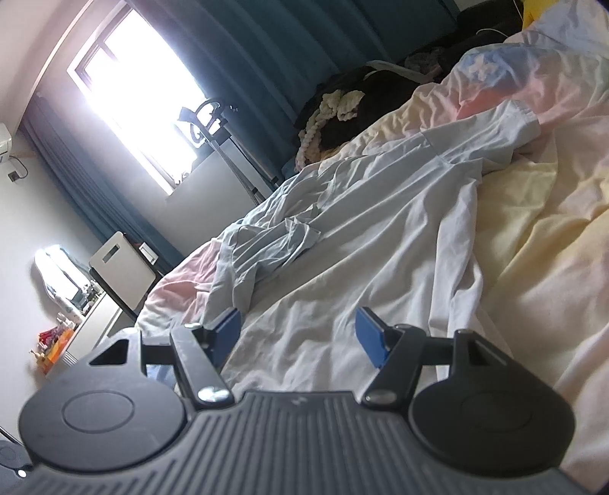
The surface at (438, 47) and the surface at (300, 176): distance?
A) 54.6 inches B) 108.2 inches C) 76.9 inches
-> A
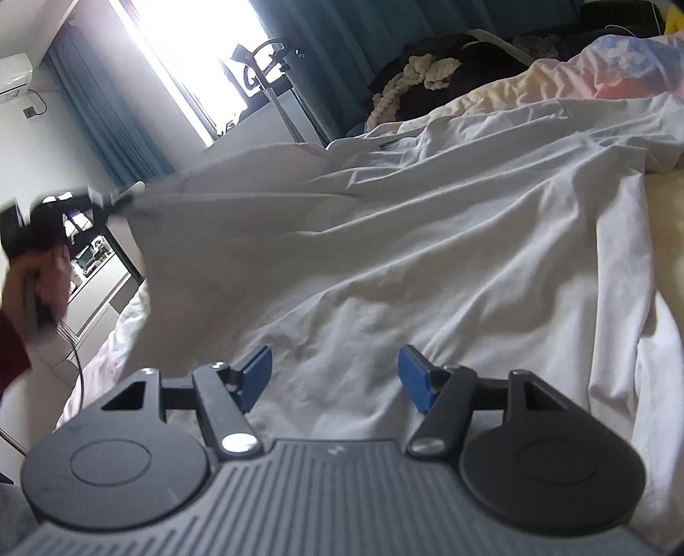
The surface at (323, 39) and the surface at (220, 129): distance?
A) 32.5 inches B) 14.8 inches C) 71.5 inches
-> A
